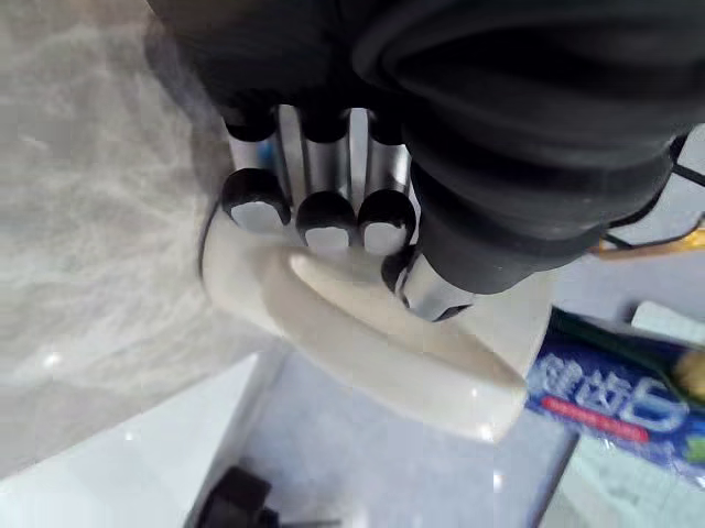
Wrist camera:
Tell me which of point (682,464) and point (101,132) sits nearer to the lens.
point (101,132)
Is point (456,229) nearer the camera than point (438,300) is? Return a boolean.
True
In the actual world, point (682,464) is how far from point (46,345) (millimetres)? Leave out the unit.
198
So which is further, point (46,345) or point (555,405)?
point (555,405)
